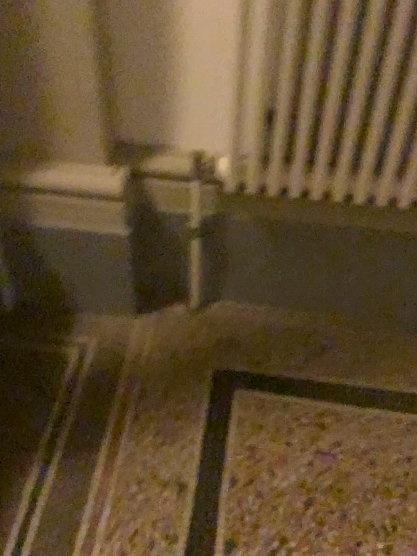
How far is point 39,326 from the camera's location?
172 cm

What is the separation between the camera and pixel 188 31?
1358 millimetres

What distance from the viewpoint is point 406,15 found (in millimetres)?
1193

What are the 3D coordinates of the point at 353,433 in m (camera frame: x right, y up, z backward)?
(0.32, -0.35, -1.54)

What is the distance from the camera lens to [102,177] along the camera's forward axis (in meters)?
1.50

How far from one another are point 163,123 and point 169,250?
0.35m

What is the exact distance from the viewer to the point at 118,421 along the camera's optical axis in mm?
1538

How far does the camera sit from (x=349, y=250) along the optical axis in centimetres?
165

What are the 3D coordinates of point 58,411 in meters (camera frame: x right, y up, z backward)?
(-0.34, -0.30, -1.55)

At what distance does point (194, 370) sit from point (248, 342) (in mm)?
164

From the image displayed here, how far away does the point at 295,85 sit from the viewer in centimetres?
131

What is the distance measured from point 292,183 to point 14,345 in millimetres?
786

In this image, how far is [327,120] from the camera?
4.32 ft

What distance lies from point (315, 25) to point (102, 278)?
0.79 m

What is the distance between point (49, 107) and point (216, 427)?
78cm

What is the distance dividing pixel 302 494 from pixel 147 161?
31.4 inches

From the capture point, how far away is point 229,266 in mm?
1741

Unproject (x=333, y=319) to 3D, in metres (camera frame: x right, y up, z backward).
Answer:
(0.32, -0.11, -1.76)
